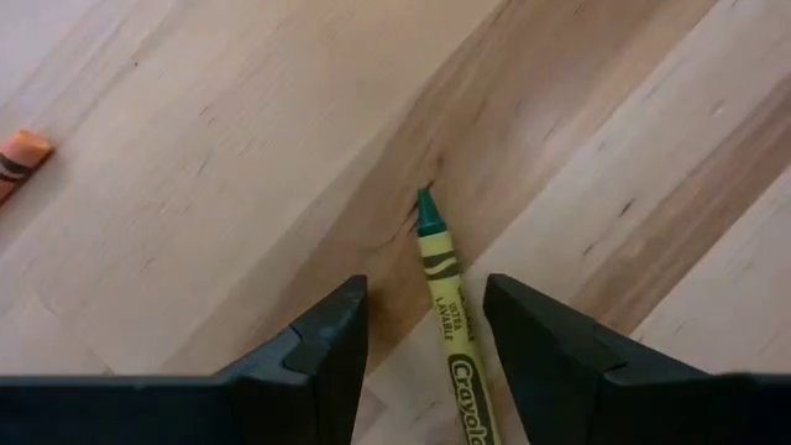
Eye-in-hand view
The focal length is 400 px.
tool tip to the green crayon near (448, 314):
1.1 cm
